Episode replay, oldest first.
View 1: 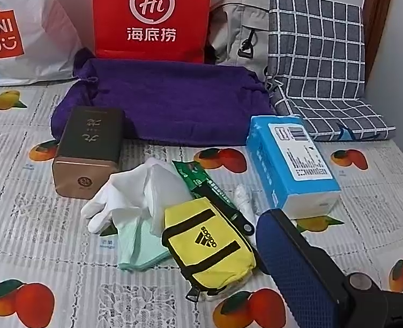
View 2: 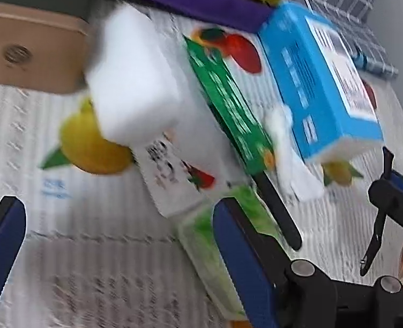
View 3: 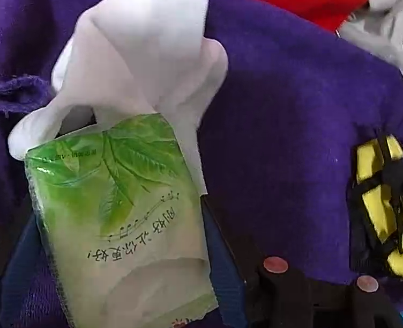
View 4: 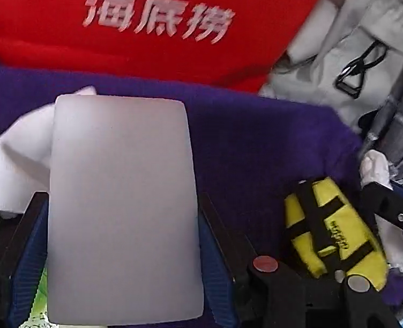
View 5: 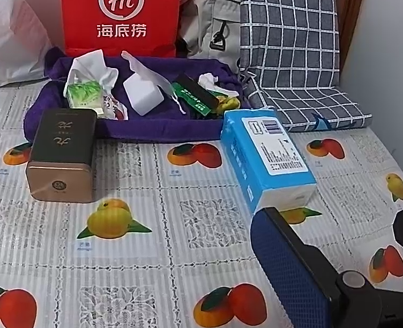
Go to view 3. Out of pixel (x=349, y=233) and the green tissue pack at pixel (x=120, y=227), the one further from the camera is pixel (x=349, y=233).
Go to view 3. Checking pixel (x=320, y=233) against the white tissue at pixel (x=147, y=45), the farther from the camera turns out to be pixel (x=320, y=233).
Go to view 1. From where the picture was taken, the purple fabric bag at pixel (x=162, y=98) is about 59.6 cm away.
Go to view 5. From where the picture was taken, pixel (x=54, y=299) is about 30.2 cm away.
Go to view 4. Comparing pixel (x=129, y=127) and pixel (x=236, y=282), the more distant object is pixel (x=129, y=127).
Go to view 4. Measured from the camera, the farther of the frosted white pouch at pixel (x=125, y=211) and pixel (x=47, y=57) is pixel (x=47, y=57).
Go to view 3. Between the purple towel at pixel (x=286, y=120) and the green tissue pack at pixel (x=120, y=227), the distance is 15.2 cm.
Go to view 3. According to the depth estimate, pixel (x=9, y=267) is 7.1 cm from the camera.
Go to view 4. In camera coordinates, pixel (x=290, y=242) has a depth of 24.6 cm.
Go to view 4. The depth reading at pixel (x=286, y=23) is 21.8 cm.
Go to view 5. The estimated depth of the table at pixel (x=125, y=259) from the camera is 35.7 cm.
